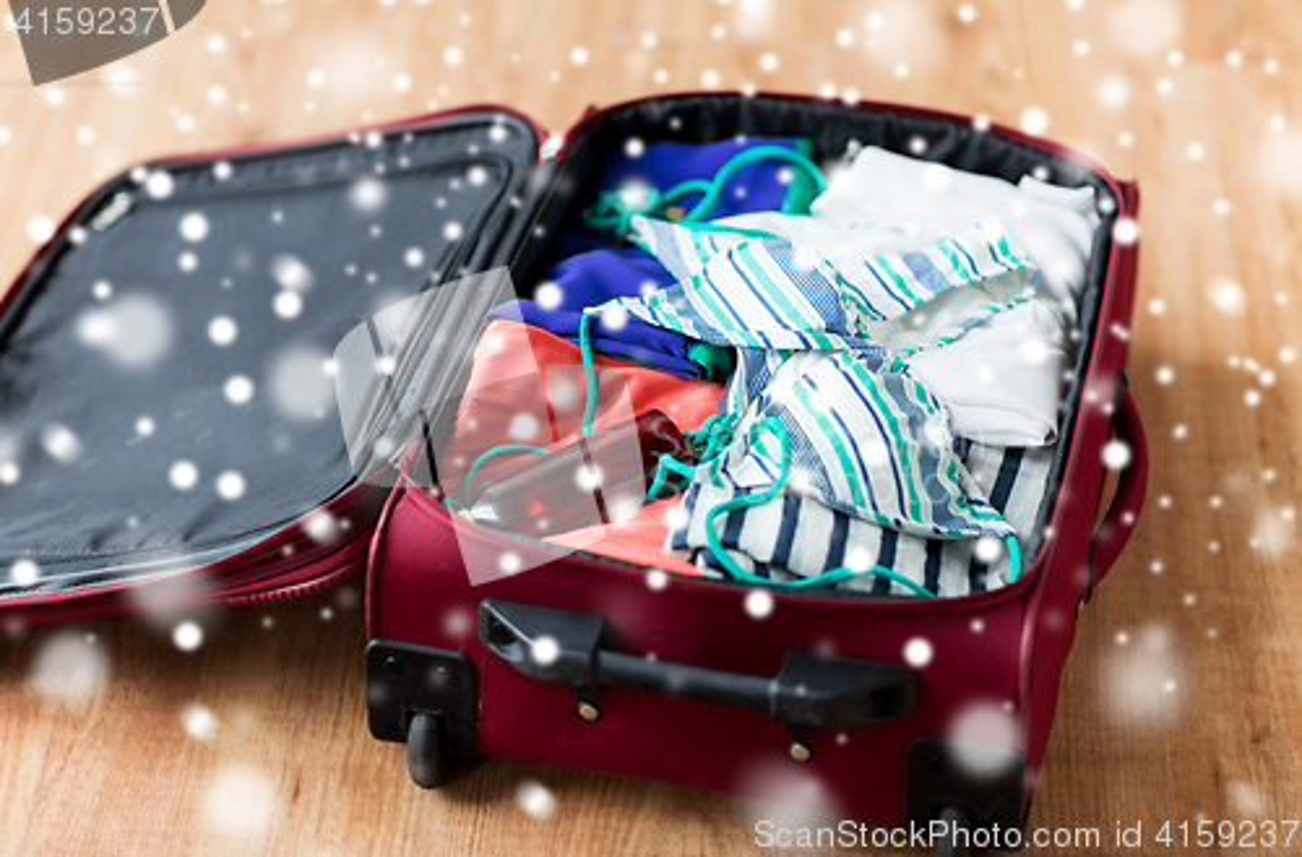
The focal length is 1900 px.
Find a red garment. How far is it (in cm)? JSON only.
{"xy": [553, 418], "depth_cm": 115.3}
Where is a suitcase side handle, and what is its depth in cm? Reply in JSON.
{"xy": [605, 668], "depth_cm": 101.6}
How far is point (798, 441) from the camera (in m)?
1.085
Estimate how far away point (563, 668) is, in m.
1.015
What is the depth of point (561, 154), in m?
1.314
